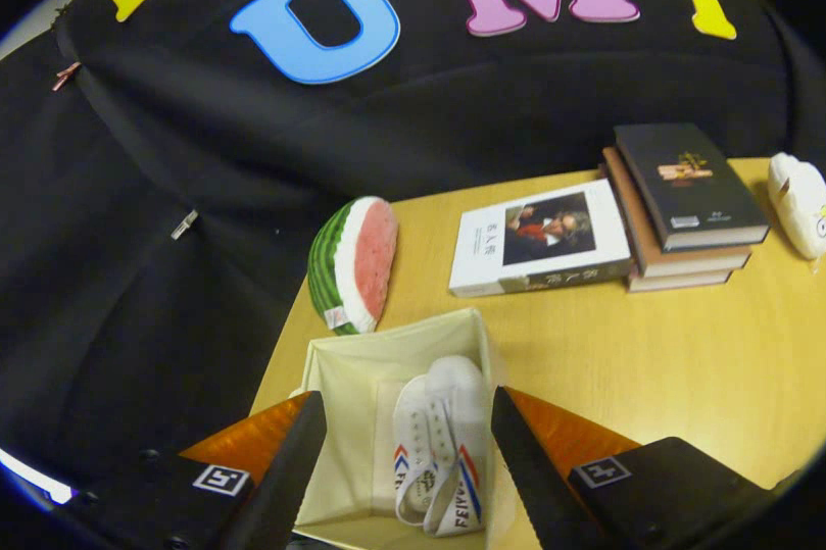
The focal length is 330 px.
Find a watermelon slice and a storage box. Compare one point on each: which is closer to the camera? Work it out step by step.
Watermelon slice: pixel (352, 250), depth ≈ 57.0 cm
Storage box: pixel (361, 365), depth ≈ 43.6 cm
Comparison: 43.6 < 57.0
Closer: storage box
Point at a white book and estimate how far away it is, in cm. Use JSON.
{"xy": [543, 240], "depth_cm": 48.9}
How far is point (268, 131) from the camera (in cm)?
74.0
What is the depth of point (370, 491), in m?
0.376
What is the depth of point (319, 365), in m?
0.389
